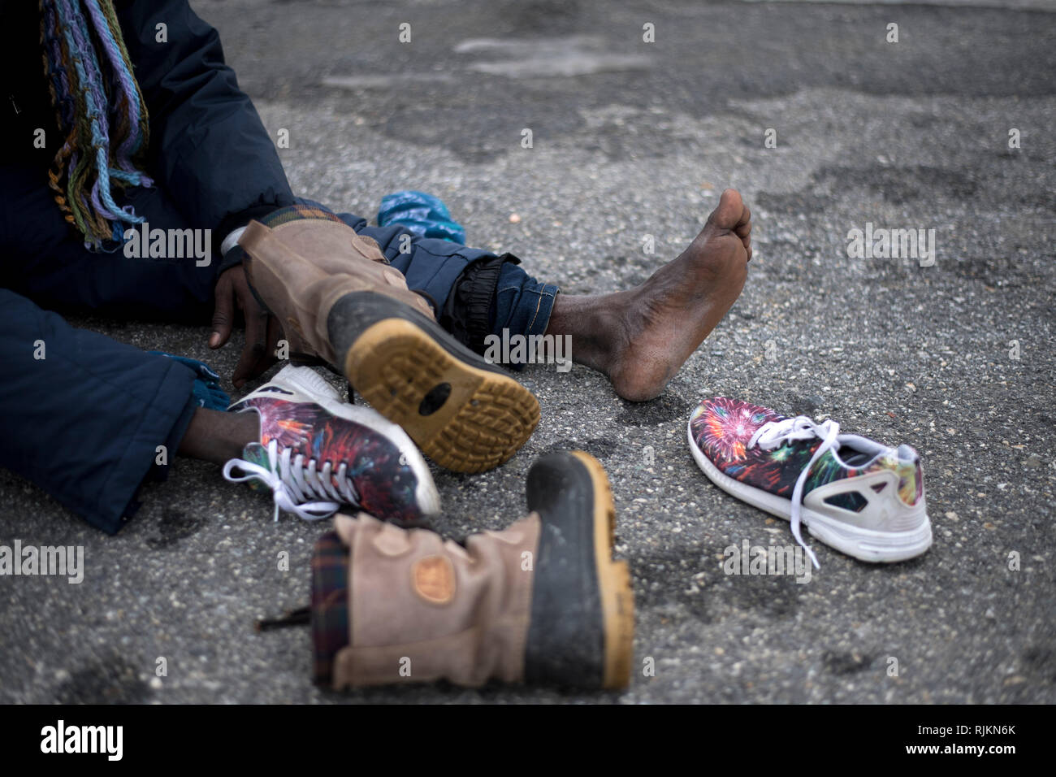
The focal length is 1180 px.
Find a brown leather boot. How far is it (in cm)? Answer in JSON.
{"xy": [482, 594], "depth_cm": 110.9}
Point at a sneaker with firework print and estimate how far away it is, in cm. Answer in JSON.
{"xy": [815, 479], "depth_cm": 130.0}
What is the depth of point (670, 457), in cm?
146.3
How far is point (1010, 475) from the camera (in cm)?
142.4
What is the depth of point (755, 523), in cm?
134.8
